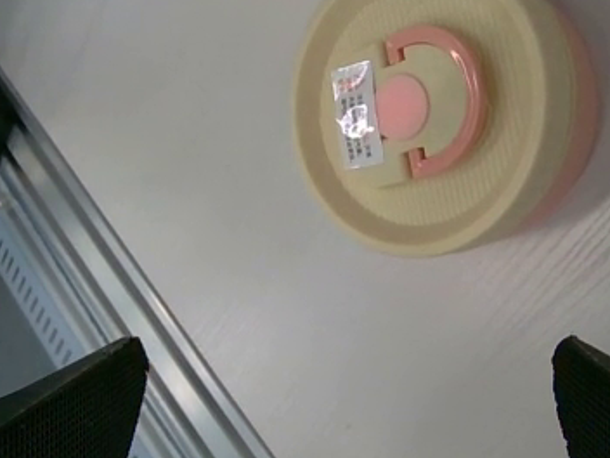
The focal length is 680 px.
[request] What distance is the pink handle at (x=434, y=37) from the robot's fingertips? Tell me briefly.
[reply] The Euclidean distance from the gripper fingertips to the pink handle at (x=434, y=37) is 14.3 cm.
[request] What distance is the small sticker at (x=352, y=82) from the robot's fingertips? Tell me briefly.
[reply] The Euclidean distance from the gripper fingertips to the small sticker at (x=352, y=82) is 14.9 cm.
